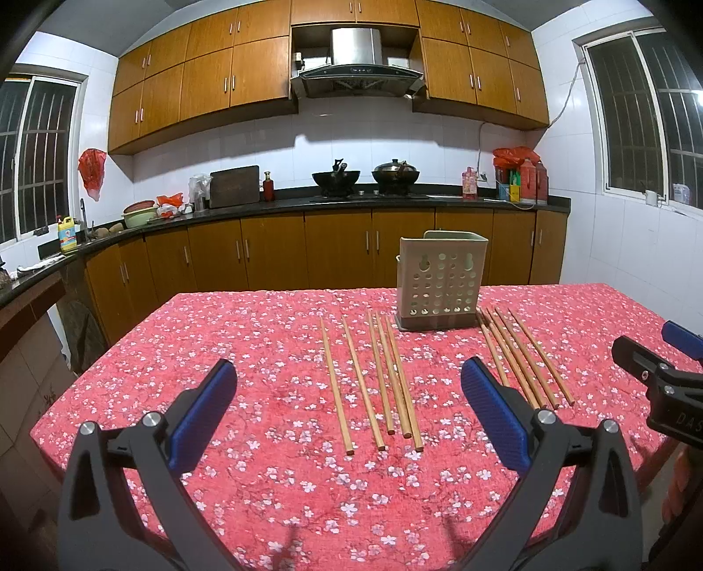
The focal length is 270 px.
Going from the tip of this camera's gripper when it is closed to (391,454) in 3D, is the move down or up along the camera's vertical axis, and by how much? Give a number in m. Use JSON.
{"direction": "down", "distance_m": 0.112}

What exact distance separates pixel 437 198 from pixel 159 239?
72.25 inches

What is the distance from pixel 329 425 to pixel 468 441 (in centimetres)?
13.5

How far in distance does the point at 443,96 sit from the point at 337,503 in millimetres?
2020

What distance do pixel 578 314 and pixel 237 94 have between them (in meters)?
2.025

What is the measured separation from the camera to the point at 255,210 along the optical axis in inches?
56.51

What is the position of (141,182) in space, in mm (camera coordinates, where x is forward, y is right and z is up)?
(1784, -1914, 950)

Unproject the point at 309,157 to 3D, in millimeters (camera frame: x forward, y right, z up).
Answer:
(1856, -304, 973)

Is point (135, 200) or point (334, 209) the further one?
point (135, 200)

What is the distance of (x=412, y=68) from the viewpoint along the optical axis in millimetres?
1532

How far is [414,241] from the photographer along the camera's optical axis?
1.158ft

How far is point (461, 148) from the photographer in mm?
1870

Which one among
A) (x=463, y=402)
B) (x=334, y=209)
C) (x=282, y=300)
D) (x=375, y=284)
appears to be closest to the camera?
(x=463, y=402)

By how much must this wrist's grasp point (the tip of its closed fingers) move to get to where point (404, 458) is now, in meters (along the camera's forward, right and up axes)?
(0.066, 0.047, -0.114)

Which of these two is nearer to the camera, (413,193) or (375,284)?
(375,284)

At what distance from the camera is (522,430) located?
2.41 inches

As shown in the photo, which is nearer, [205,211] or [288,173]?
[205,211]

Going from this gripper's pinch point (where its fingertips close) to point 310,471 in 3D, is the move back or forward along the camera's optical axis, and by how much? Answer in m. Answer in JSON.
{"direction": "forward", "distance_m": 0.056}

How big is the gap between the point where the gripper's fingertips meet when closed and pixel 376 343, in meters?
0.247

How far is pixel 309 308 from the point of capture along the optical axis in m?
0.489

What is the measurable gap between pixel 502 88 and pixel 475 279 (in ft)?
6.578

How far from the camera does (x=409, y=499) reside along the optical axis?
15.7cm

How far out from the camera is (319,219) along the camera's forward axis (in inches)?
57.97

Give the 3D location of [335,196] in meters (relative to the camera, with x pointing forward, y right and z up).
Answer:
(1.658, -0.095, 0.578)

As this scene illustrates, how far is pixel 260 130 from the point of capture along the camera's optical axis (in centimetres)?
176.0

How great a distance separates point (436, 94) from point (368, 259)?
1234mm

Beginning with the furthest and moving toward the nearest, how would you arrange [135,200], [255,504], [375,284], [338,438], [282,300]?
[135,200] → [375,284] → [282,300] → [338,438] → [255,504]
